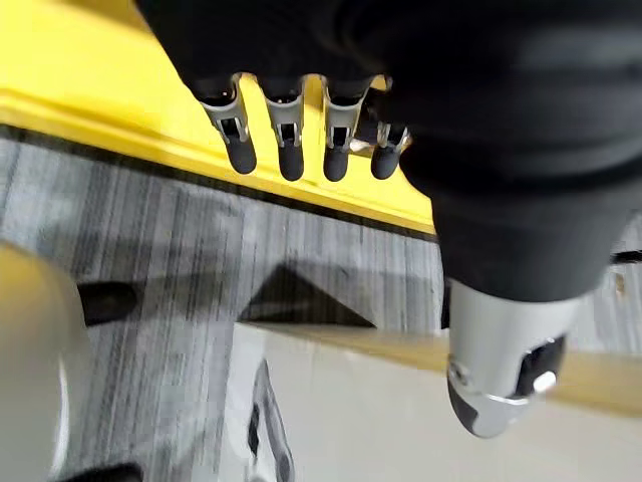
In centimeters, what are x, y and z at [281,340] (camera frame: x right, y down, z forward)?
(-5.9, 10.9, 36.0)

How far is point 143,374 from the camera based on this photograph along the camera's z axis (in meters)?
0.487

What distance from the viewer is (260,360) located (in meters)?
0.414

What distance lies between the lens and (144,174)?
1.746ft

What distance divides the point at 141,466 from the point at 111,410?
0.100 m

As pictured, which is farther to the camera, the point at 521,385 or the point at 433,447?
the point at 433,447

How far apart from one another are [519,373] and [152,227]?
58.0 cm

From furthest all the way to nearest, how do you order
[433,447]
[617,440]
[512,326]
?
[433,447]
[617,440]
[512,326]

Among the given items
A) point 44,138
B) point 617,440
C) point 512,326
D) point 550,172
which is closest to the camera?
point 550,172

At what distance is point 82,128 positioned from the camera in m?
0.339

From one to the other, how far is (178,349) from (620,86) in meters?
0.596

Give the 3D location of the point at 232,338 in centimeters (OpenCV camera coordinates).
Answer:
(-18.4, 16.5, 55.8)

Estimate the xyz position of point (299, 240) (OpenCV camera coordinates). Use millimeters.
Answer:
(-69, -21, 657)

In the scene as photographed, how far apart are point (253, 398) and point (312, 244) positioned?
0.342 metres

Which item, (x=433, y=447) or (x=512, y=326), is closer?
(x=512, y=326)

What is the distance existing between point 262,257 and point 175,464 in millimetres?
373

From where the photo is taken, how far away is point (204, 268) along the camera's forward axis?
0.555 meters

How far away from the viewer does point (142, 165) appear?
533 mm

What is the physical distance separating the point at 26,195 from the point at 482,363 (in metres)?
0.630

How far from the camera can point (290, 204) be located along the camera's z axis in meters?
0.661

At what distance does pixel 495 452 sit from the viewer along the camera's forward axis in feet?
0.468

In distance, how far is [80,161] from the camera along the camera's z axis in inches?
19.26

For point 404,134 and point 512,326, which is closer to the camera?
point 512,326
